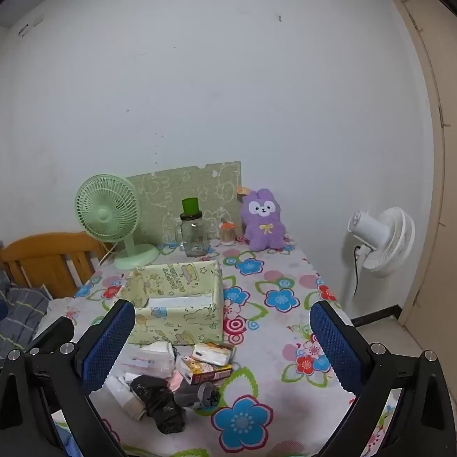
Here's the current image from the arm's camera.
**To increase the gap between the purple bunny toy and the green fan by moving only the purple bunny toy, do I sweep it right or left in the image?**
right

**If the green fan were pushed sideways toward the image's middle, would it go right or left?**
right

